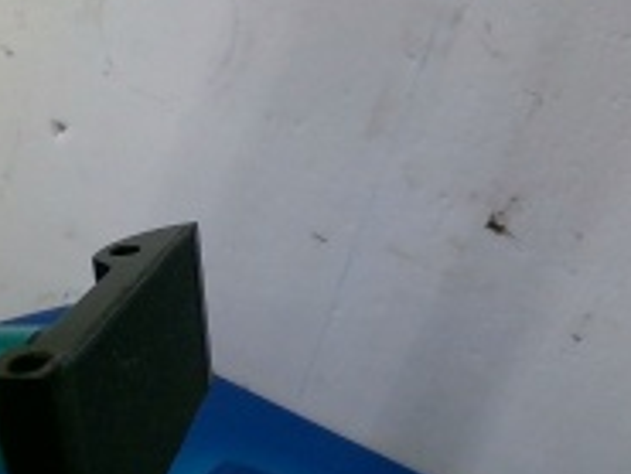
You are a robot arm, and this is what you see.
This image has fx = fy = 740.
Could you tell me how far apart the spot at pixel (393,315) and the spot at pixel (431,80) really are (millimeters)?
76 millimeters

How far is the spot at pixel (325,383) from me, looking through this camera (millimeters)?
250 millimeters

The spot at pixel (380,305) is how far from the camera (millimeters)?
241 millimeters

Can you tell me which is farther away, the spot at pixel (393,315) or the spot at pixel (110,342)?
The spot at pixel (393,315)

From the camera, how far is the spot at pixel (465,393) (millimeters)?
235 millimeters

